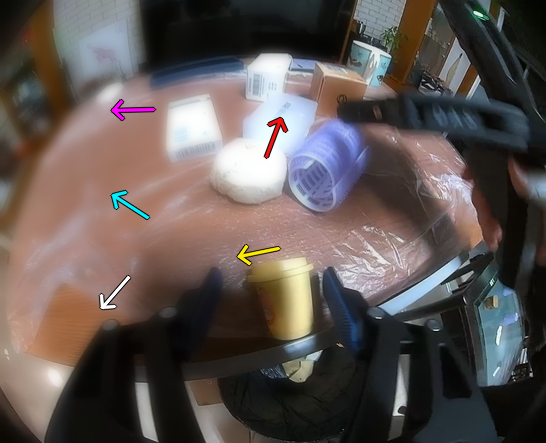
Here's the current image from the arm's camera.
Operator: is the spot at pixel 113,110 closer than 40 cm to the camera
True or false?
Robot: True
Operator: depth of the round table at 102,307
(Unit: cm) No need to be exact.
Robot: 10 cm
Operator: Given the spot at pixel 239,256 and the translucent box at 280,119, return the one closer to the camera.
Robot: The spot at pixel 239,256
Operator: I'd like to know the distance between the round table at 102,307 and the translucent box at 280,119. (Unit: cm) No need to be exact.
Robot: 21 cm
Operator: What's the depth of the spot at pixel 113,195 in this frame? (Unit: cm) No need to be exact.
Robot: 15 cm
